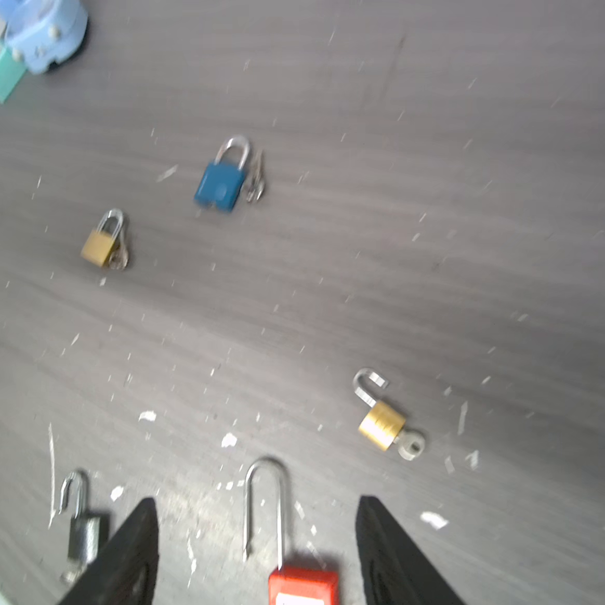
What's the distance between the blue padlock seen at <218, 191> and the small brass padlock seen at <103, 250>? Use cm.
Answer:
Best guess: 12.8 centimetres.
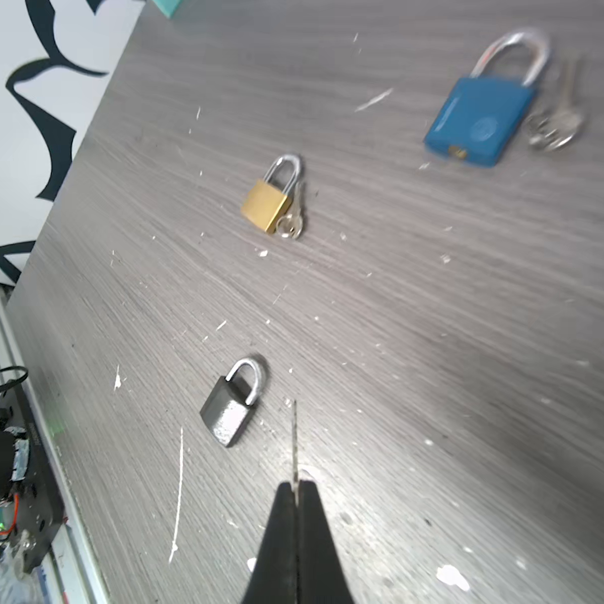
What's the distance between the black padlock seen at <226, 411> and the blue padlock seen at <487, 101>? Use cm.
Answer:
Best guess: 21.2 centimetres.
